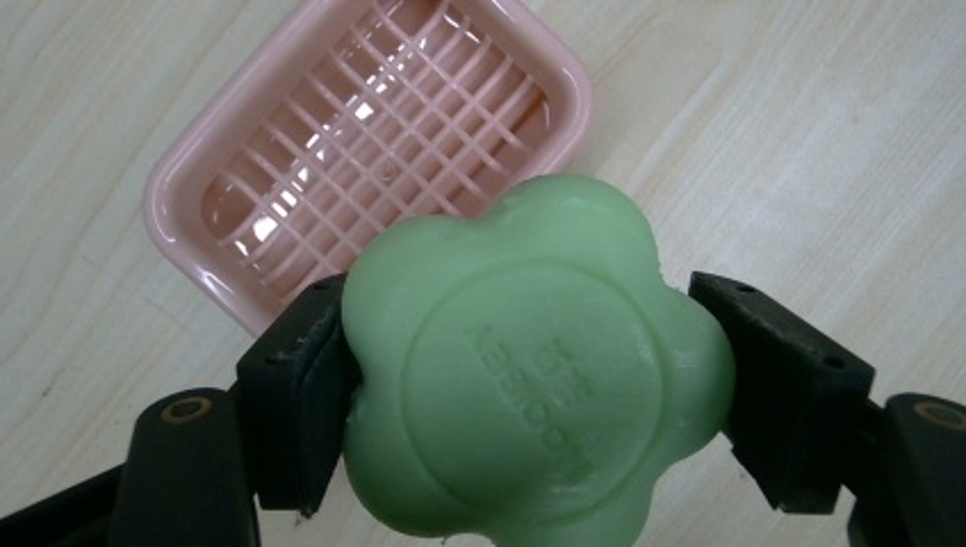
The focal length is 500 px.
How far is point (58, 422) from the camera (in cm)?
17.2
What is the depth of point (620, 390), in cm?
7.1
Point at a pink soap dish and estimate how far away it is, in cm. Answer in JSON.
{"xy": [404, 103], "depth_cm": 16.1}
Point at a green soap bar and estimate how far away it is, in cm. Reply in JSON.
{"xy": [547, 368], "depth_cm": 7.0}
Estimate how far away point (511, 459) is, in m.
0.072
